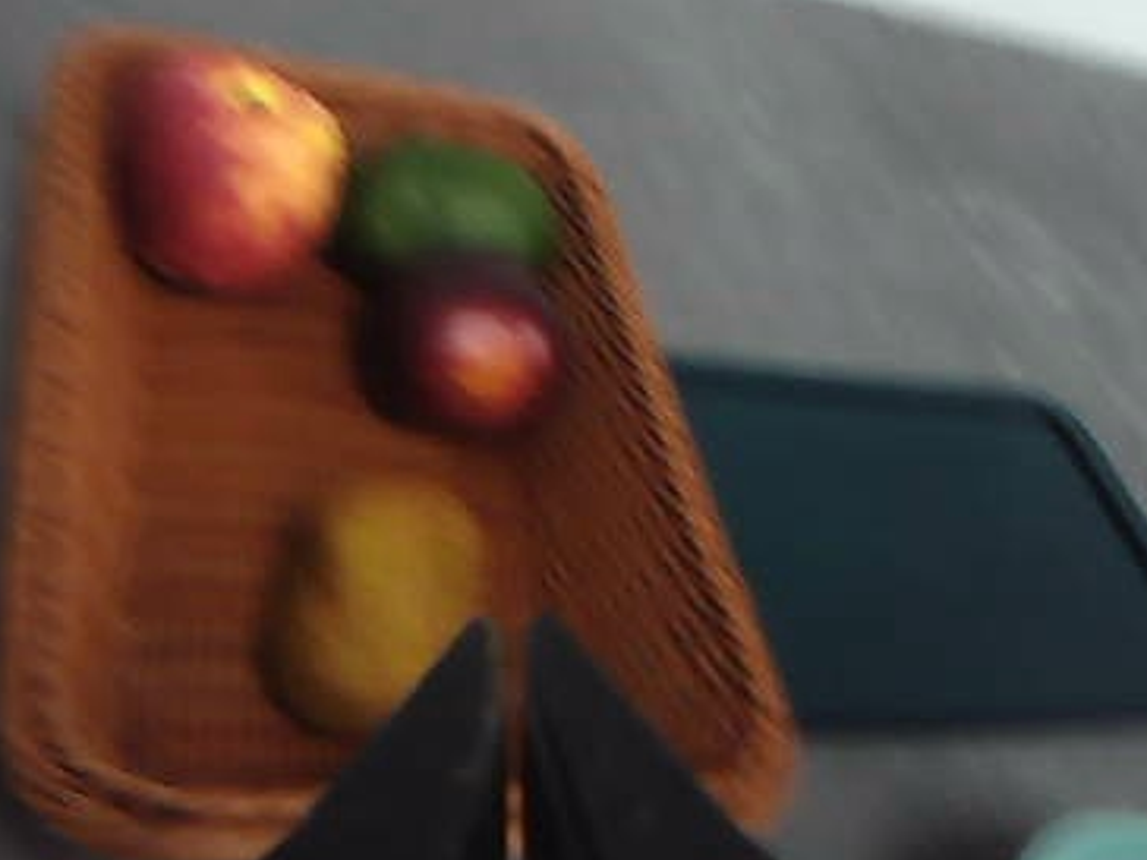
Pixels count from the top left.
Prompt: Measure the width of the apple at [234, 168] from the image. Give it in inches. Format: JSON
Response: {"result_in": 2.8}

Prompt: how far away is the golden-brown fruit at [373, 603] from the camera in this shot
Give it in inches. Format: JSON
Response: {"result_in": 14.2}

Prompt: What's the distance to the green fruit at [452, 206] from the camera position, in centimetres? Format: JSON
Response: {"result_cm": 48.0}

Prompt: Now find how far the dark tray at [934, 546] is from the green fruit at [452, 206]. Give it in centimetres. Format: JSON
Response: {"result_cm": 22.6}

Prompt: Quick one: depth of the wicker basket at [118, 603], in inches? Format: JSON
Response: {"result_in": 14.9}

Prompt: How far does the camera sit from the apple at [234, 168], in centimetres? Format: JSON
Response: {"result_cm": 43.7}

